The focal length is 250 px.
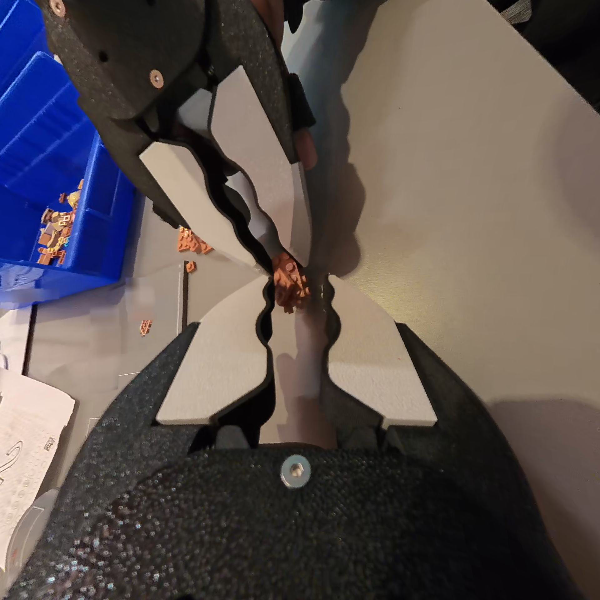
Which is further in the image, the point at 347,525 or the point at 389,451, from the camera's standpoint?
the point at 389,451

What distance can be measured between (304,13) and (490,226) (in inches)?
10.44

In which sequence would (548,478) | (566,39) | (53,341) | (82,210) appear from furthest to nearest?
(53,341), (82,210), (566,39), (548,478)

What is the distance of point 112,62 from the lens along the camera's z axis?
104mm

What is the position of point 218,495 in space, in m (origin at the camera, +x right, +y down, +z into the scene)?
(-0.015, 0.035, 0.046)

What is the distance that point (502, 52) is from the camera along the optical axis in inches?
5.59

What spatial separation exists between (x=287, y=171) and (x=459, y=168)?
0.10 meters

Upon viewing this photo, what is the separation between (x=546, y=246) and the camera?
0.11m

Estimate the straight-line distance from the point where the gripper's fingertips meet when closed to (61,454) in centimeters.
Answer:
30.6

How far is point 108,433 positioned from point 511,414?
0.473 ft

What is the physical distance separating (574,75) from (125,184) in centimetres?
39.2

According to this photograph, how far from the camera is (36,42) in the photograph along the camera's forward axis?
0.37 metres

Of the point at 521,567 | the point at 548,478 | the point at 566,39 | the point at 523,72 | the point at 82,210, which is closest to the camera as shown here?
the point at 521,567

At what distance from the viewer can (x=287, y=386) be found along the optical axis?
0.16 m

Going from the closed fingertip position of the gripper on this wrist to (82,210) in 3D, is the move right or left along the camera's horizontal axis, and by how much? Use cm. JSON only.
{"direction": "left", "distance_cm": 20.4}

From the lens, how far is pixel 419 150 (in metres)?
0.15

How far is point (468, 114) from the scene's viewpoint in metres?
0.14

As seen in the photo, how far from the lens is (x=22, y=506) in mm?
233

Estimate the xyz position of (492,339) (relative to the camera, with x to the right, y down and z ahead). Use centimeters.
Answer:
(8.9, 1.8, 11.6)

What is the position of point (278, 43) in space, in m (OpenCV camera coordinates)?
(-0.011, -0.137, 0.134)

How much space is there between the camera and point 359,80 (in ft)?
0.61

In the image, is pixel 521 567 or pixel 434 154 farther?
pixel 434 154

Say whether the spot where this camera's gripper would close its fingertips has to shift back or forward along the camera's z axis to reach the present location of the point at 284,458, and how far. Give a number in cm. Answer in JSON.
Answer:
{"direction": "back", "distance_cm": 9.2}

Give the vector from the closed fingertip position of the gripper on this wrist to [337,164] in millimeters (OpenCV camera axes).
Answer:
(27, -85, 35)

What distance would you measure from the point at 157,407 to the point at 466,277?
5.53 inches

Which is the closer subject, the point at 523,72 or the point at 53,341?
the point at 523,72

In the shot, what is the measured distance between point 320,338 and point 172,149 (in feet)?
0.41
